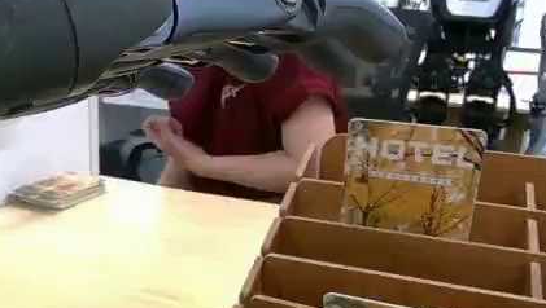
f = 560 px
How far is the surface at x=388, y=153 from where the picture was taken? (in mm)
The camera is 226 mm from the surface at x=388, y=153.

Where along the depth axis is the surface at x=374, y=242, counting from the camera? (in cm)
Depth: 21.9 cm.

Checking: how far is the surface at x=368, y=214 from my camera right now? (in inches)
About 9.3 in from the camera.

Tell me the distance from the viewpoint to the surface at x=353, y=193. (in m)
It's roughly 0.235 m from the lens.

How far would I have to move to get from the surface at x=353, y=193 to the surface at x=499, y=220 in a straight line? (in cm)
Close to 6.0 cm.

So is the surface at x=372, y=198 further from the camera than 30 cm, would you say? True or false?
false

